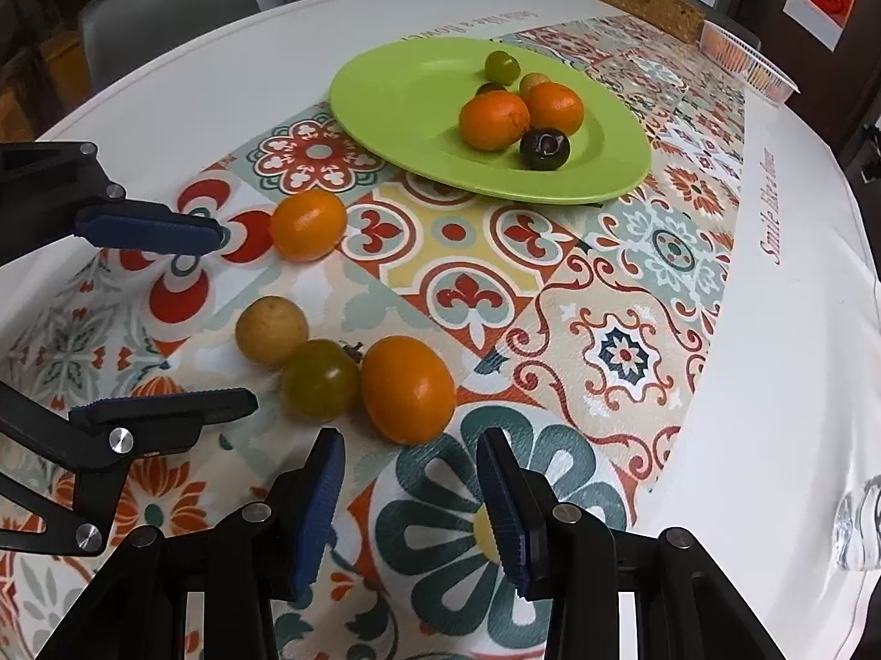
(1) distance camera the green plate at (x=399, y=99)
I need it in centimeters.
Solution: 24 centimeters
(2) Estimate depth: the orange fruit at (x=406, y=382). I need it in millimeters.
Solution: 121 millimeters
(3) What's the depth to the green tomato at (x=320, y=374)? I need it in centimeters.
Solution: 13 centimeters
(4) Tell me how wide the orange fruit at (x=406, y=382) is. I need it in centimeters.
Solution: 3 centimeters
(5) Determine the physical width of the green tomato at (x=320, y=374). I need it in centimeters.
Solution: 3 centimeters
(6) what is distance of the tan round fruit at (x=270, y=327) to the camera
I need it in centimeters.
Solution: 13 centimeters
